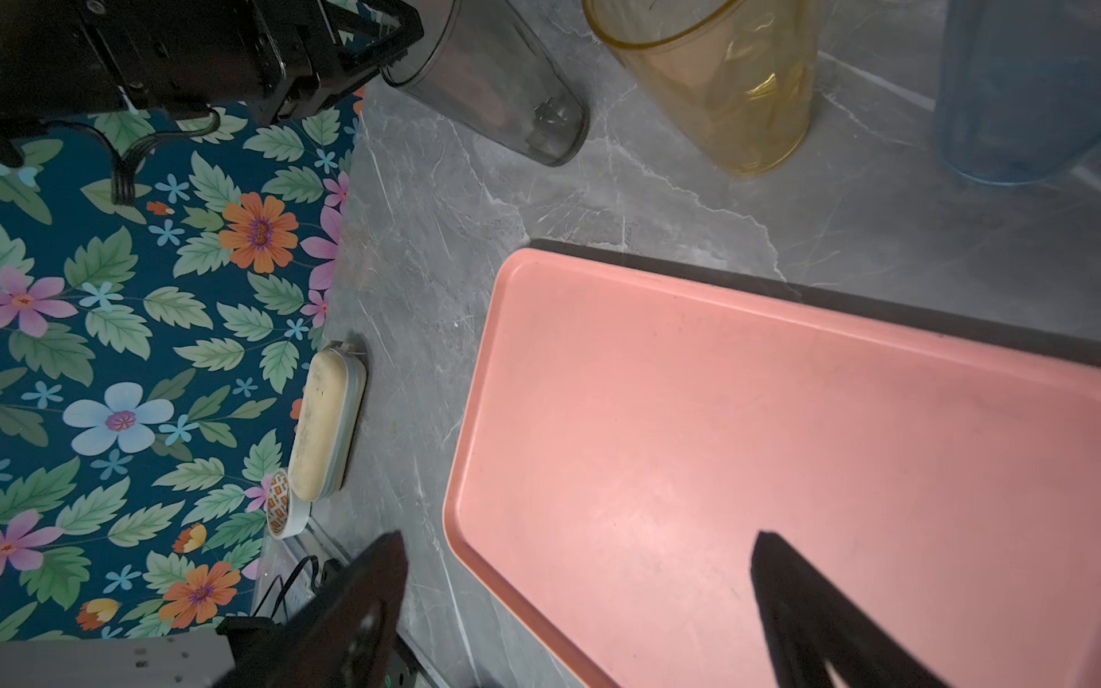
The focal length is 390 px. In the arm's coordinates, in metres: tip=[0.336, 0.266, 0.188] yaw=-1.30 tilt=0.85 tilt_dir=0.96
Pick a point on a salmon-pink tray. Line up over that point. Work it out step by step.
Salmon-pink tray: pixel (773, 416)
Going straight down, the gripper lands at: (737, 464)
Offset right in the image ≈ 0.021 m
Offset up in the image ≈ 0.027 m
Image right, in the arm's axes = (cos(yaw), sin(yaw)) = (cos(-1.30), sin(-1.30)) = (0.267, -0.964)
Image up, in the arm's axes = (-sin(yaw), cos(yaw)) = (0.964, 0.267)
Move = offset right * image right + offset up * image up = 0.021 * (0.267, -0.964) + 0.027 * (0.964, 0.267) = (0.032, -0.013) m
Goal = tip + move = (0.336, 0.266) + (0.032, -0.013) = (0.368, 0.253) m
Length of the move = sqrt(0.032^2 + (-0.013)^2) = 0.035 m
Lined up before moving (within 0.02 m)? 0.035 >= 0.02, so no
